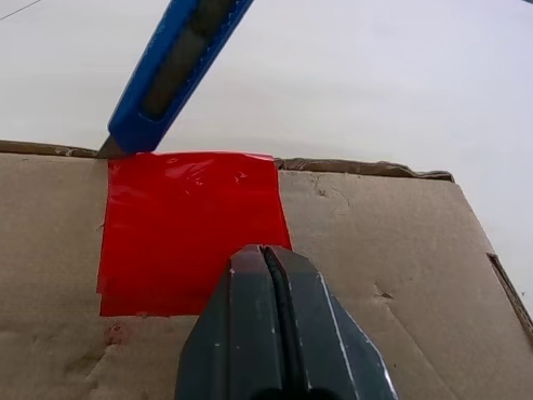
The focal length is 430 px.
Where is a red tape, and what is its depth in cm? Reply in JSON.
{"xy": [183, 211], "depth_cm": 10.9}
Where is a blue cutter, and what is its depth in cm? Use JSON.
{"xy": [209, 3], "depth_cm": 9.2}
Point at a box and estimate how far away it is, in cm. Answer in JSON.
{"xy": [14, 396], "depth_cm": 7.7}
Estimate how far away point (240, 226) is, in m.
0.108
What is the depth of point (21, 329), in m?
0.085
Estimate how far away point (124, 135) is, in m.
0.116
